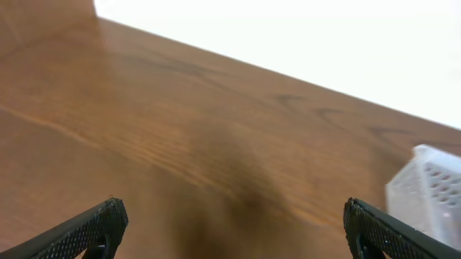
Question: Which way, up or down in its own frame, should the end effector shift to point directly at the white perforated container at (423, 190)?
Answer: Go down.

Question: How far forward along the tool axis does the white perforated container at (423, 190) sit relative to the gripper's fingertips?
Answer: Close to 14.2cm.

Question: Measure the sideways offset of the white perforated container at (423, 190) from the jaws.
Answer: Close to 22.4cm to the right.

